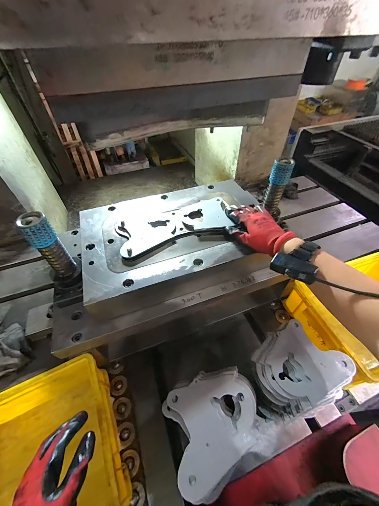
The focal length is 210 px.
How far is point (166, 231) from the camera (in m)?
0.518
